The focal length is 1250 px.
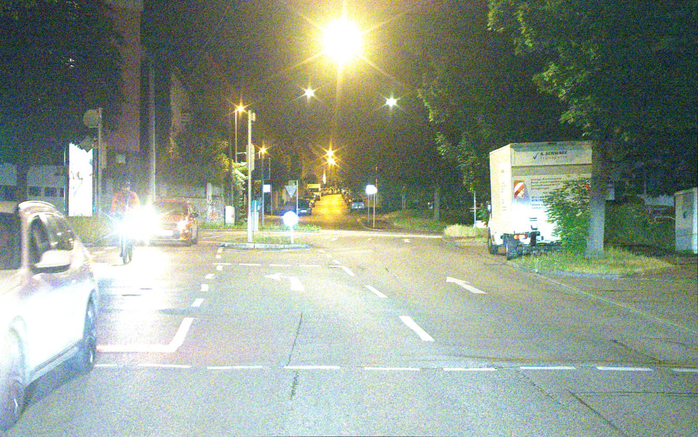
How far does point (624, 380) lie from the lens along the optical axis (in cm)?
1095

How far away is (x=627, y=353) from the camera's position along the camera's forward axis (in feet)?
43.7

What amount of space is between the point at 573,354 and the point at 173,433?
5.73 metres

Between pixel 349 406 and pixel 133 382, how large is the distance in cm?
213

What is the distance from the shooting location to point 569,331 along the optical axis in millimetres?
15369

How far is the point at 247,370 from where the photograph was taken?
11.5 metres

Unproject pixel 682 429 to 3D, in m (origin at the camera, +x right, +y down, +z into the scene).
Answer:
(2.31, 1.47, 8.58)

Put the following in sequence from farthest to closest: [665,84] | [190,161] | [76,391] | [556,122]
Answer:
[190,161] → [556,122] → [665,84] → [76,391]

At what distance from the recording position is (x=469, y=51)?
43493mm

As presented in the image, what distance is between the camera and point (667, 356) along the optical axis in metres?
13.0

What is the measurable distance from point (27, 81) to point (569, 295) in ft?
104

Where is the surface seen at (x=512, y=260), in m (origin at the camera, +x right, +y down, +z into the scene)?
(4.45, 1.24, 33.35)

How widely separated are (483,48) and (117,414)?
35419 millimetres

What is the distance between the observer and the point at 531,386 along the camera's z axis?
1057 centimetres

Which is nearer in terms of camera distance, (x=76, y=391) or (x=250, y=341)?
(x=76, y=391)

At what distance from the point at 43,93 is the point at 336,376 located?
128ft

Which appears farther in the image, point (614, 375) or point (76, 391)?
point (614, 375)

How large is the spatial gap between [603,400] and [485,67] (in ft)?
111

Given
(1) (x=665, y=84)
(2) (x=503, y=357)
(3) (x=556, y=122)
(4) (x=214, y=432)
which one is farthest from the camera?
(3) (x=556, y=122)

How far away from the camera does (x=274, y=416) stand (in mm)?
8949

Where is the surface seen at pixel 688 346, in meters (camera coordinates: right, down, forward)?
(3.74, 1.44, 13.64)

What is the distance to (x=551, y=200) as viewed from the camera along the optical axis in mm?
31607

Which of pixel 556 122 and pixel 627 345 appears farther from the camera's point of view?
pixel 556 122
